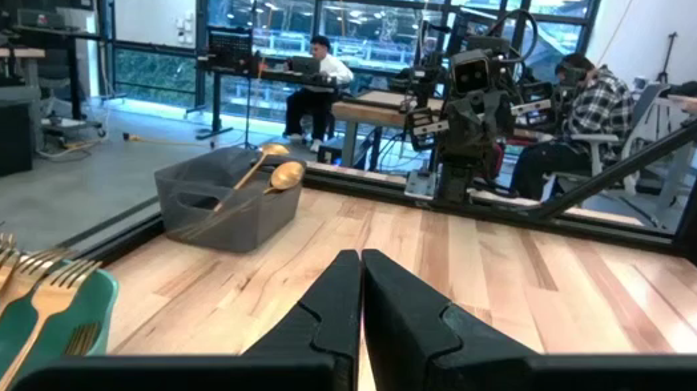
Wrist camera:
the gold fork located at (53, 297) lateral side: Left
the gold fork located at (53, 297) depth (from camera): 27.4 centimeters
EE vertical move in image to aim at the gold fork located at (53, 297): Down
